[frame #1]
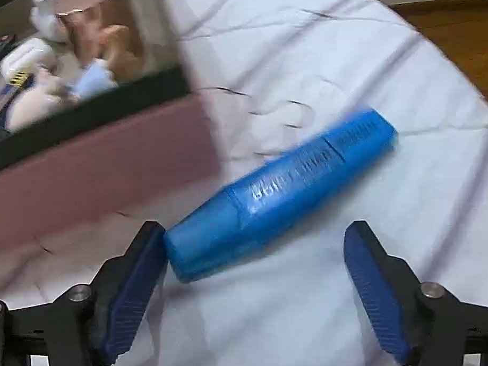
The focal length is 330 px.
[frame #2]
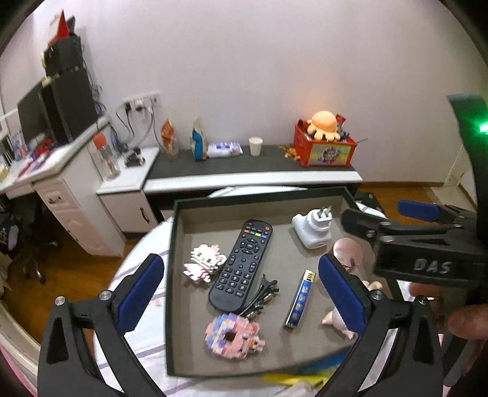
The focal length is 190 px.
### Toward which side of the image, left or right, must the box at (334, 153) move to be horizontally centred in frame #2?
left

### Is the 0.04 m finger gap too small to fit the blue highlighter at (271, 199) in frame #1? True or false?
false

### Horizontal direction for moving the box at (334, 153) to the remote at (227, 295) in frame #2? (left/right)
left

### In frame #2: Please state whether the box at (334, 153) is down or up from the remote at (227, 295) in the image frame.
up

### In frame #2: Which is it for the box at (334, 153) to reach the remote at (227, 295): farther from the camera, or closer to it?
closer

